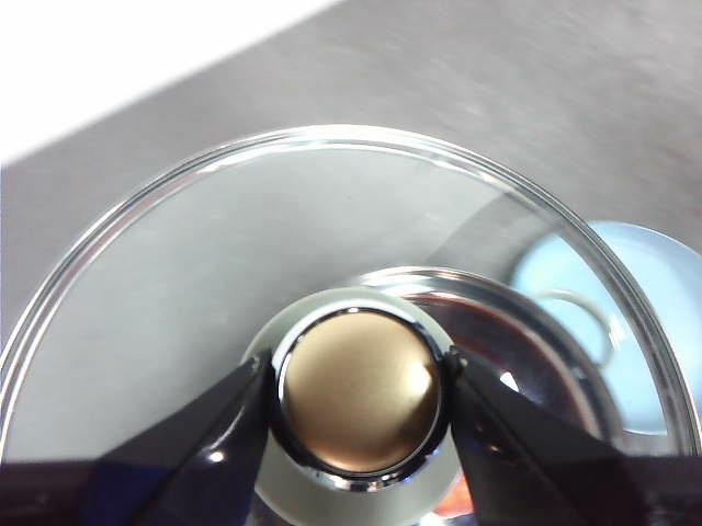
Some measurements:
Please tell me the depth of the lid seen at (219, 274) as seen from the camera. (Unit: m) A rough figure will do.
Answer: about 0.50 m
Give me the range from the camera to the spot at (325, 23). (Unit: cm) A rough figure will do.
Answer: about 70 cm
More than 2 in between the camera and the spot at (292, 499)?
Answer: yes
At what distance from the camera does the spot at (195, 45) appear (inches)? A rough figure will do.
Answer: about 26 in
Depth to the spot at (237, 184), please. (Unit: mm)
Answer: about 573 mm
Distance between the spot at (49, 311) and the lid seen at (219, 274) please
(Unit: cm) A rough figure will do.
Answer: about 34 cm
